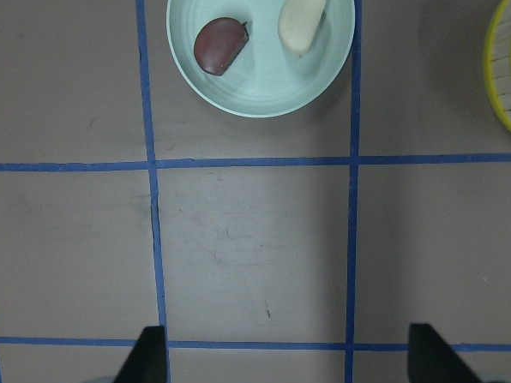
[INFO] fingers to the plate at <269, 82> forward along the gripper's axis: 306 millimeters
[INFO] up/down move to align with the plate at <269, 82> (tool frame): up 150 millimeters
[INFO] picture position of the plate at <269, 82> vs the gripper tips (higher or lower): higher
